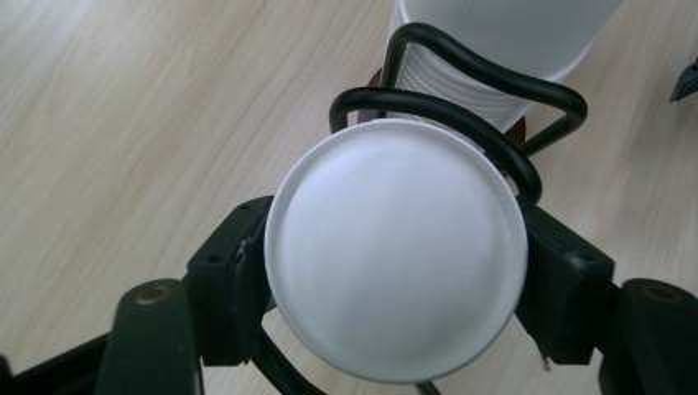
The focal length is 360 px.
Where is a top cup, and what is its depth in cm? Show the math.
Pixel: (395, 250)
Opposite edges: (301, 157), (487, 343)
Apparent size = sqrt((487 - 301)^2 + (343 - 157)^2) = 263 px
Physical size: about 5.4 cm
Depth = focal length * physical size / apparent size = 360 * 5.4 / 263 = 7.4 cm
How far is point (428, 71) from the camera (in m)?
0.132
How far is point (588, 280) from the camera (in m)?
0.066
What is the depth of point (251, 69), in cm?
24.6
